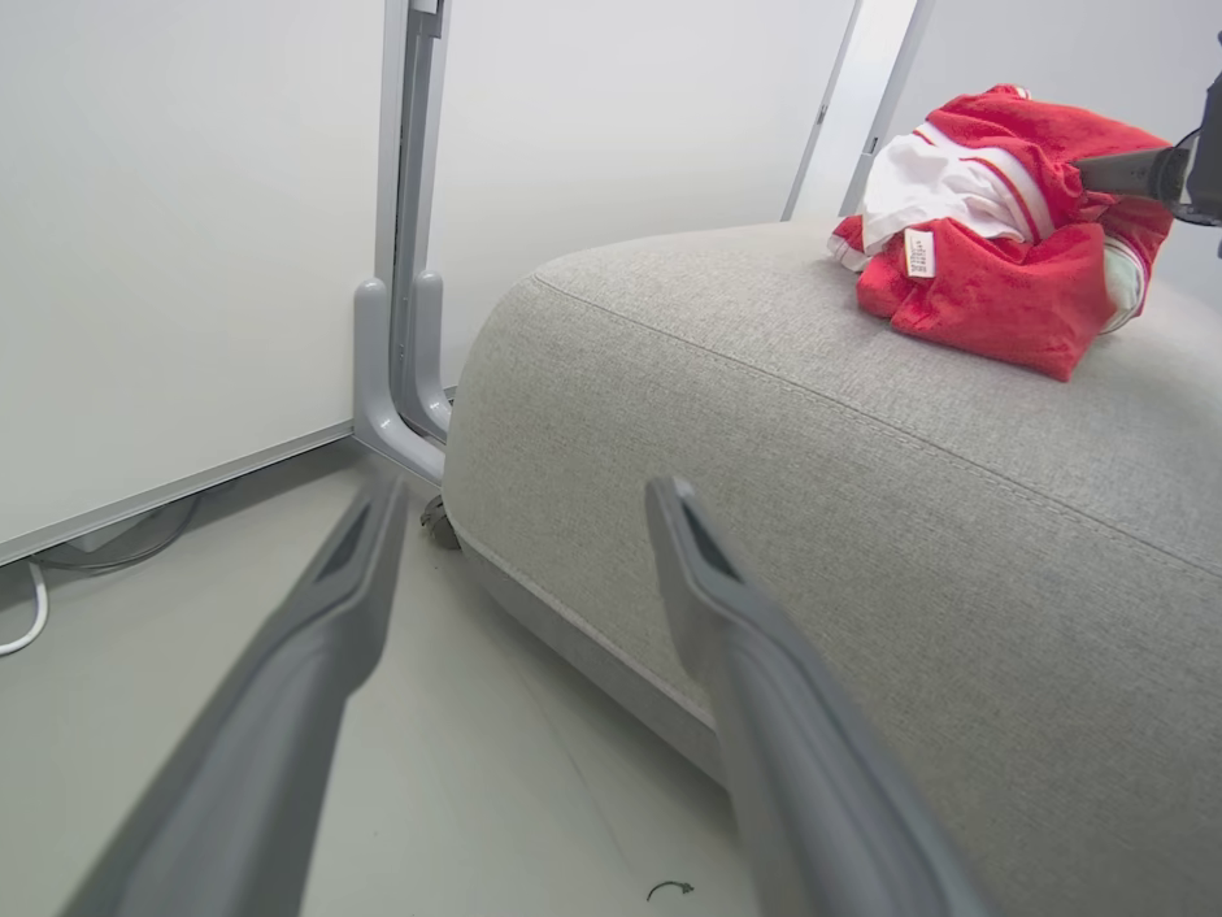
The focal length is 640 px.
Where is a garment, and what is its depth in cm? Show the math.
Pixel: (1036, 248)
Endpoints: (869, 178), (1150, 275)
Apparent span = √((1150 - 869)² + (275 - 178)²) = 297 px
Real span ≈ 17.8 cm
Distance = focal length × real span / apparent span = 640 × 17.8 / 297 = 38.4 cm
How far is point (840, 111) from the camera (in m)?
1.32
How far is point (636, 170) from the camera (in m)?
0.94
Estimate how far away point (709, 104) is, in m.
1.01
